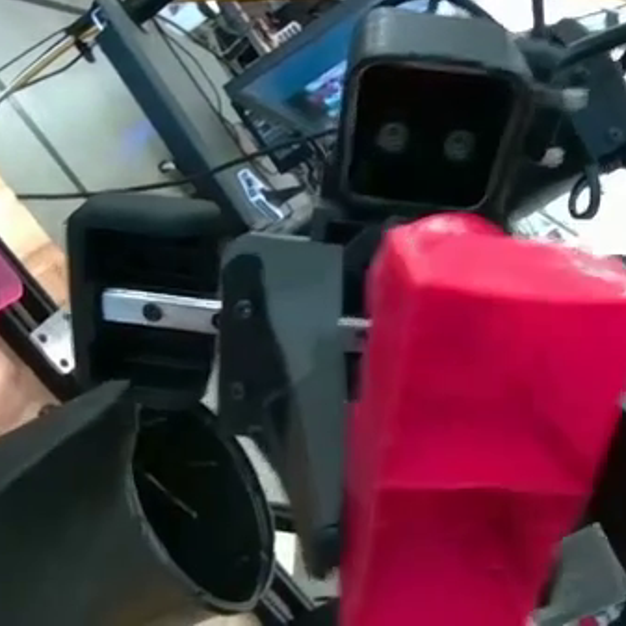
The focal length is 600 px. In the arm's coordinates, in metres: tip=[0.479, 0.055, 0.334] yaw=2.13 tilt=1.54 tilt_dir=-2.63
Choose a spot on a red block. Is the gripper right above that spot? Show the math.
Red block: pixel (515, 322)
Spot straight below the gripper: (315, 426)
Error right in the image ≈ -0.014 m, ignoring height (the point only appears right of the landing spot because of the viewpoint)
Error up in the image ≈ -0.028 m, ignoring height (the point only appears above the landing spot because of the viewpoint)
Image right, in the arm's axes = (cos(yaw), sin(yaw)) = (cos(2.13), sin(2.13)) = (-0.531, 0.848)
Image up, in the arm's axes = (-sin(yaw), cos(yaw)) = (-0.848, -0.531)
Move = error right · image right + error up · image up = -0.014 · (-0.531, 0.848) + (-0.028) · (-0.848, -0.531) = (0.031, 0.003) m
New position = tip + move = (0.479, 0.055) + (0.031, 0.003) = (0.510, 0.058) m
Distance to move = √(0.031² + 0.003²) = 0.031 m
Lined up (within 0.02 m)? 0.031 ≥ 0.02, so no
